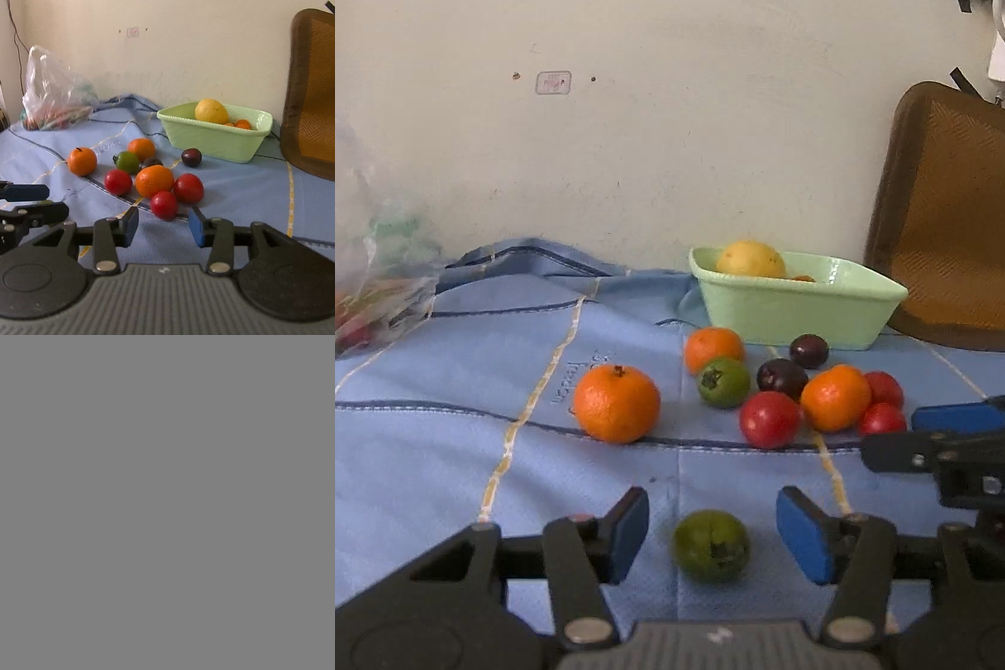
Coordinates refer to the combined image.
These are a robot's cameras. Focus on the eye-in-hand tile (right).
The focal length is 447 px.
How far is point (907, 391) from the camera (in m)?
0.285
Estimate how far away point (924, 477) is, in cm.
20.6
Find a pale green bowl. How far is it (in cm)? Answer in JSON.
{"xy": [798, 318], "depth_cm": 31.6}
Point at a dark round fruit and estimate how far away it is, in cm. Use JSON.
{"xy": [1004, 527], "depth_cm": 15.2}
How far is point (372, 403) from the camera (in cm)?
20.7
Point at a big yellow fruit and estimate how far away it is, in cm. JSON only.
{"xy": [751, 259], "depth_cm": 37.8}
